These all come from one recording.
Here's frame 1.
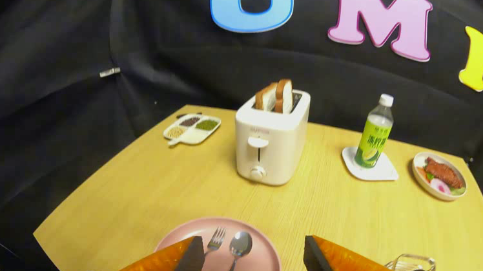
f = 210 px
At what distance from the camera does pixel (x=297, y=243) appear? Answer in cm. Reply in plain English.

Pixel (x=297, y=243) is at a depth of 30.6 cm.

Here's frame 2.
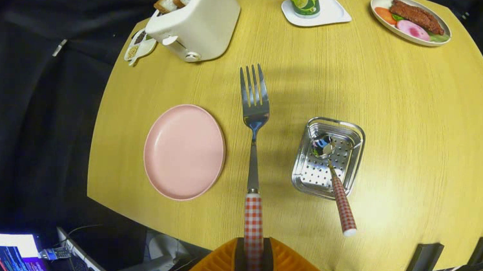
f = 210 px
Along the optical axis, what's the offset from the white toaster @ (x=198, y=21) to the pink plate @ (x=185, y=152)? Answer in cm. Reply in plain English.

The front-to-back separation from the white toaster @ (x=198, y=21) back to the pink plate @ (x=185, y=152) is 9.7 cm.

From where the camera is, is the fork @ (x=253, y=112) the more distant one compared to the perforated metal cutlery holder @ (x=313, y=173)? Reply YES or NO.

NO

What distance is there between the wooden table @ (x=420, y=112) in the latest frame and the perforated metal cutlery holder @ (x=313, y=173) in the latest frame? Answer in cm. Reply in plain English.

The distance of the wooden table @ (x=420, y=112) in the latest frame from the perforated metal cutlery holder @ (x=313, y=173) in the latest frame is about 23.6 cm.

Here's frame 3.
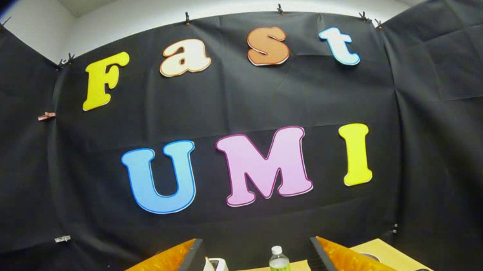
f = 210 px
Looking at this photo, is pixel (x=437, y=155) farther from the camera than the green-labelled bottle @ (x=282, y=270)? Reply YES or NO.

YES

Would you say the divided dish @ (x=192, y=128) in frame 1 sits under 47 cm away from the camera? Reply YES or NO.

NO

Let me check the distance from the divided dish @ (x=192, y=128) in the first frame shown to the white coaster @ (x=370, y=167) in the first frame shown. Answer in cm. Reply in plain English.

A string stretched from the divided dish @ (x=192, y=128) in the first frame shown to the white coaster @ (x=370, y=167) in the first frame shown would measure 54.4 cm.

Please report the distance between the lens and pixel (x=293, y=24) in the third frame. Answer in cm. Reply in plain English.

The camera sees pixel (x=293, y=24) in the third frame at a depth of 96.9 cm.

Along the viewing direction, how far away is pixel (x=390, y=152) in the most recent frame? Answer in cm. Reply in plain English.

The z-distance from the camera to pixel (x=390, y=152) in the most recent frame is 86.6 cm.

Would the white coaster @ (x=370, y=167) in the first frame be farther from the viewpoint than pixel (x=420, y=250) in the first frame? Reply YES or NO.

YES

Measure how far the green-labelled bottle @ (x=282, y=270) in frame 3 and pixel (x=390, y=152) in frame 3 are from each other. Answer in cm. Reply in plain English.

distance from the green-labelled bottle @ (x=282, y=270) in frame 3 to pixel (x=390, y=152) in frame 3 is roughly 81.8 cm

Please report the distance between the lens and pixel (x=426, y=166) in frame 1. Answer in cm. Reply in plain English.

Pixel (x=426, y=166) in frame 1 sits 42.3 cm from the camera.

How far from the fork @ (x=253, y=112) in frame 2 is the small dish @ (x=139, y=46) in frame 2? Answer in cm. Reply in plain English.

The distance from the small dish @ (x=139, y=46) in frame 2 to the fork @ (x=253, y=112) in frame 2 is 64.6 cm.

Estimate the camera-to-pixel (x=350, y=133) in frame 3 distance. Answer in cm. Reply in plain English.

In camera coordinates, pixel (x=350, y=133) in frame 3 has a depth of 87.7 cm.

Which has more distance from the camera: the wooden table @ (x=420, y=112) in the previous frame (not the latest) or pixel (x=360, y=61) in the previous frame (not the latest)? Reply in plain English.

Looking at pixel (x=360, y=61) in the previous frame (not the latest) and the wooden table @ (x=420, y=112) in the previous frame (not the latest), the one further back is pixel (x=360, y=61) in the previous frame (not the latest).

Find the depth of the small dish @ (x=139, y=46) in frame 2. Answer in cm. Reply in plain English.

Measured from the camera, the small dish @ (x=139, y=46) in frame 2 is 60.7 cm away.

